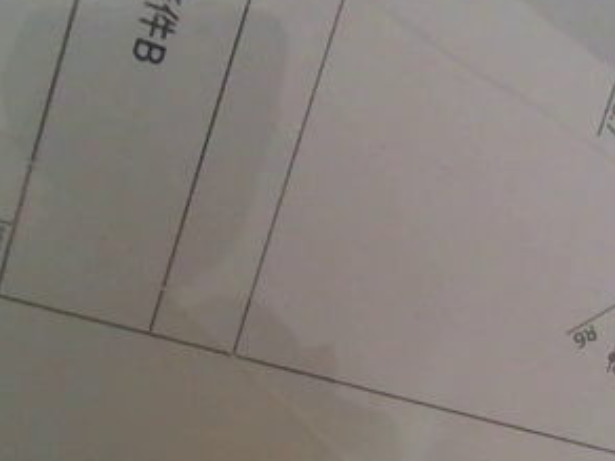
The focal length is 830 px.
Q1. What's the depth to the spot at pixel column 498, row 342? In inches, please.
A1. 3.6

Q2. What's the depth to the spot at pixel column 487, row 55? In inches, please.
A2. 3.4

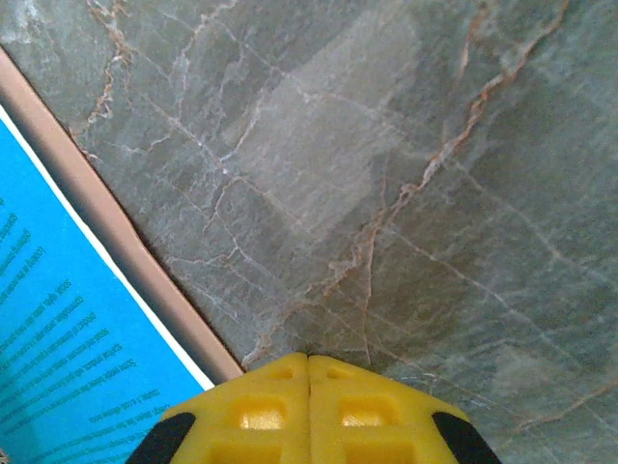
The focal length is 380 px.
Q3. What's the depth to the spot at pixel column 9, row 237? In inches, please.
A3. 4.5

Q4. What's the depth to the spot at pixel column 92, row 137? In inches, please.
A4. 3.4

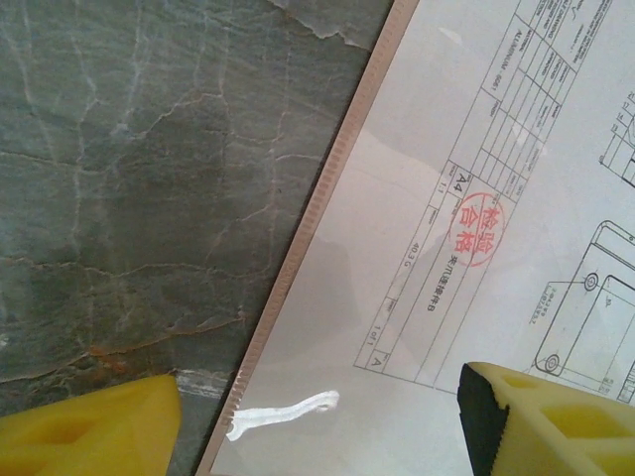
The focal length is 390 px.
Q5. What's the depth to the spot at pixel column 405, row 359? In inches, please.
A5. 5.1

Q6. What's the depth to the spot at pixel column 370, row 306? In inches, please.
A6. 4.8

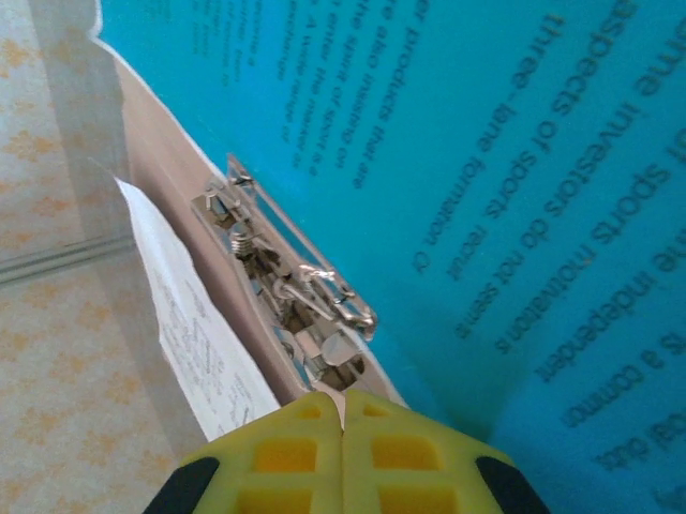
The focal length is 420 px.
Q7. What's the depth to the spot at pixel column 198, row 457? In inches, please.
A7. 2.5

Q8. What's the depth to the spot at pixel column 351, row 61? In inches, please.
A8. 3.1

